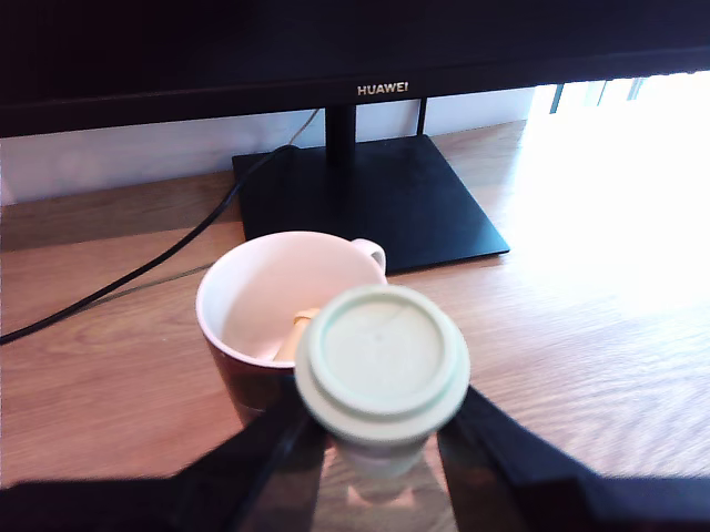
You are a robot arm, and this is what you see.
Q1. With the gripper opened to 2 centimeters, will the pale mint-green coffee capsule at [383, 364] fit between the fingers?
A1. no

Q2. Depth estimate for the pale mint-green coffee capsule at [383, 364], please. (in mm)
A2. roughly 97 millimeters

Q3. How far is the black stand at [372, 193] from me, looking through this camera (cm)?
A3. roughly 40.8 centimeters

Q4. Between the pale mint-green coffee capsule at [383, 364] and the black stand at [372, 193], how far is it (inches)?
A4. roughly 12.7 inches

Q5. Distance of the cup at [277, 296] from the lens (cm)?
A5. roughly 26.3 centimeters

